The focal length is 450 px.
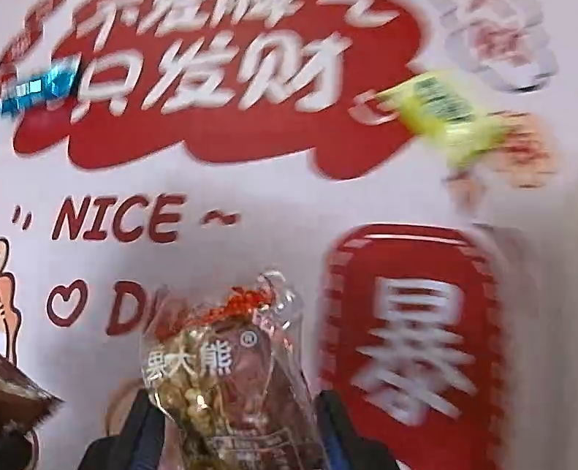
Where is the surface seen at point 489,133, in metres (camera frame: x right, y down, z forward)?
(0.112, -0.058, 0.227)

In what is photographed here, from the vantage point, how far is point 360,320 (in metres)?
0.207

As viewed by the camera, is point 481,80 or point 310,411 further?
point 481,80

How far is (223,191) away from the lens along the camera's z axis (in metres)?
0.249

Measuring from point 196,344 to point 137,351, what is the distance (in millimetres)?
131

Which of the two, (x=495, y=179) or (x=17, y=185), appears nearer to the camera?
(x=495, y=179)

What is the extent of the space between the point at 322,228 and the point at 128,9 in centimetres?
28.9

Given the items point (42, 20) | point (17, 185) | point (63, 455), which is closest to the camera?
point (63, 455)

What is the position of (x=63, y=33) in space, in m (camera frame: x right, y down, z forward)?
(-0.209, -0.202, 0.361)

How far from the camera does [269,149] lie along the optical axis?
25.7cm

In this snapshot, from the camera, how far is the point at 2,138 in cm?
30.8

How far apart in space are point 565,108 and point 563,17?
113 mm

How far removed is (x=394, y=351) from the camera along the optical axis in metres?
0.198

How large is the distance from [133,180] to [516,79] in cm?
25.9

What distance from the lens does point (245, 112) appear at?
0.896ft

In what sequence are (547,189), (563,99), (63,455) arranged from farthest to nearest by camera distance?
1. (563,99)
2. (547,189)
3. (63,455)

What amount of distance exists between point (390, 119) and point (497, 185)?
73 millimetres

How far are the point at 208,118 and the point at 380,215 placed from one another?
0.411 ft

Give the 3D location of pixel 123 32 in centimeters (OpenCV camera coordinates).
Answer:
(-13.7, -17.9, 33.9)

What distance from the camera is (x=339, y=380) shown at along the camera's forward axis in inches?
7.72

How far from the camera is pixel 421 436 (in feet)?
0.589

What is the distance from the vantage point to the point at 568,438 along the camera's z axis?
166mm

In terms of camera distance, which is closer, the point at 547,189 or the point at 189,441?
the point at 189,441
